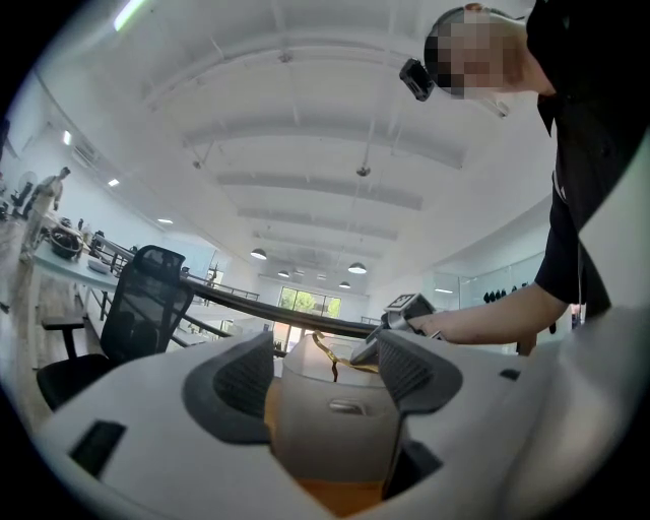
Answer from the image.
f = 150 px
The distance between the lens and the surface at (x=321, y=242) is 5.81 metres.
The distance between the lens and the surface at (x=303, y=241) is 5.86 metres.
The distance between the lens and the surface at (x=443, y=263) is 2.50 metres.
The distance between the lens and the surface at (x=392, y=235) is 4.61 metres.
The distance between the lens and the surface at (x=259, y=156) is 2.82 metres.
